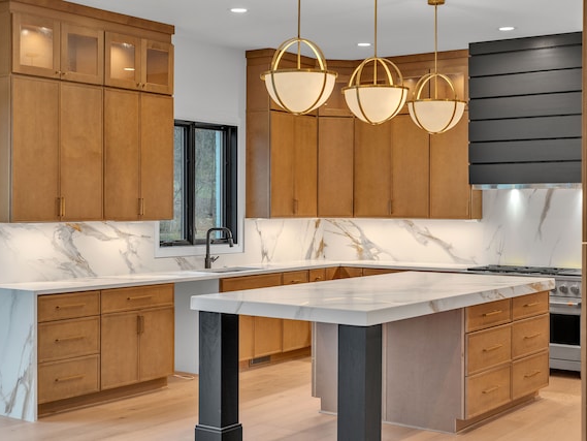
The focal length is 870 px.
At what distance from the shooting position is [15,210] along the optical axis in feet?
17.9

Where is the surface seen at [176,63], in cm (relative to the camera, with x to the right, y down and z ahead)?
(-93, -125, 692)

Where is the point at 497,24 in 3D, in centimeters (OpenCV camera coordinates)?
(152, -146, 649)

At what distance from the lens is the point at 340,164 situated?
8.08 m

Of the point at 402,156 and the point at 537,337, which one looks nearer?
the point at 537,337

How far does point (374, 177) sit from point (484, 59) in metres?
1.49

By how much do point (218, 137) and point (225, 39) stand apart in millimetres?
894

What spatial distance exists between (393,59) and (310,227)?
179 cm

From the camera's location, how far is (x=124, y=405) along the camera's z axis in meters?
5.77

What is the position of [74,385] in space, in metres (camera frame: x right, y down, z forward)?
(-1.40, 1.05, 5.54)

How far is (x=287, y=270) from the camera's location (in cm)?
733

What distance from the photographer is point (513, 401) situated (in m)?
5.61

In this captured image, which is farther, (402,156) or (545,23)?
(402,156)

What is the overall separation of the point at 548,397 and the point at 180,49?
3.83 m

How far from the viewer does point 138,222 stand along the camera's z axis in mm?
6678

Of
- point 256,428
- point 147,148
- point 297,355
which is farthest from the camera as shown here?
point 297,355

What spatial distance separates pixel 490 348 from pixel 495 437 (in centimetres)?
55

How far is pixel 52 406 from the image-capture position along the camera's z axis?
18.1ft

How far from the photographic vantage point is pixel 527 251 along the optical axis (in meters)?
7.49

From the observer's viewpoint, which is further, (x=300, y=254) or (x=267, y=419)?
(x=300, y=254)

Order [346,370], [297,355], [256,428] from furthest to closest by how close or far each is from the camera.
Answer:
[297,355]
[256,428]
[346,370]

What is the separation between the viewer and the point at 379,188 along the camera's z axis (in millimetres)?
7970

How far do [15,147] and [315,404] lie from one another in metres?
2.55
